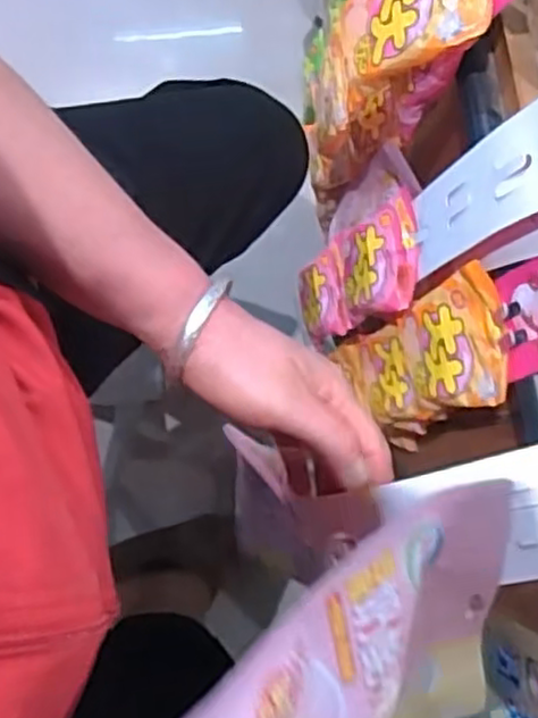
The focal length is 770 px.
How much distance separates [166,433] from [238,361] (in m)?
0.65

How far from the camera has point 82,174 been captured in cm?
35.9

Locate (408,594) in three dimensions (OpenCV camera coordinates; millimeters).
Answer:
(58, 97, 344)

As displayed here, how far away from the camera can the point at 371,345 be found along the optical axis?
0.63m

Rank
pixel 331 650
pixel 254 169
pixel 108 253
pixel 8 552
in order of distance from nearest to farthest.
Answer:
pixel 8 552 < pixel 331 650 < pixel 108 253 < pixel 254 169

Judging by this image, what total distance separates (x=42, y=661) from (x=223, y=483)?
0.76 metres

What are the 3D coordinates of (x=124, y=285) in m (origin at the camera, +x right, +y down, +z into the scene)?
(-0.070, -0.036, 0.372)

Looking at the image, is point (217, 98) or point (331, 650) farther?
point (217, 98)

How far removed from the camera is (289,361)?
38.6 centimetres

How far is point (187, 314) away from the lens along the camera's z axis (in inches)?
15.17

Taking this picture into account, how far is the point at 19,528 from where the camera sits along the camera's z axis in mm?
222

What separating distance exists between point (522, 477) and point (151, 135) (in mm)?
391

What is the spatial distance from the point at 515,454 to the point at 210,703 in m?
0.16

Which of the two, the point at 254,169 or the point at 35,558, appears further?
the point at 254,169

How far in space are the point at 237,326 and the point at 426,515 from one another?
0.413ft

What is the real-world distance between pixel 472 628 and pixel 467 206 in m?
0.22

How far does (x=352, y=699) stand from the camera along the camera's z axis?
1.118 ft

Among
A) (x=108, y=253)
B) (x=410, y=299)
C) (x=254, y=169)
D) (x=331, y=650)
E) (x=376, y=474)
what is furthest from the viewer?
(x=254, y=169)

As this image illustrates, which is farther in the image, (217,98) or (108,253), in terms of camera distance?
(217,98)

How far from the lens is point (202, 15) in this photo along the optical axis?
3.526 feet

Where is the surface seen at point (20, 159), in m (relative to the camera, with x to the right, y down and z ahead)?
(-0.112, -0.090, 0.340)

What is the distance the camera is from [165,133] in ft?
1.97

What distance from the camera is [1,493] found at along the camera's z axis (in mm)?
221
